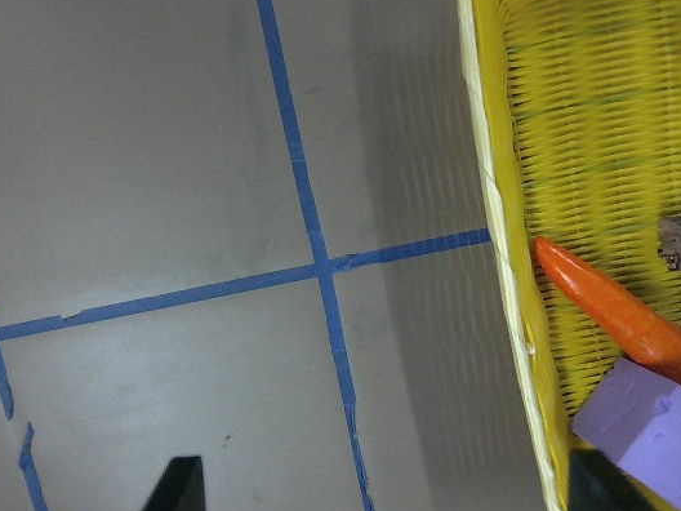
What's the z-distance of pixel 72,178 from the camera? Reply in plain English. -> I'd say 15.9 inches.
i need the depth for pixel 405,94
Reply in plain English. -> Roughly 15.5 inches.
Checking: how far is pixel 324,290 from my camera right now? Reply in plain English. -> That's 16.4 inches.
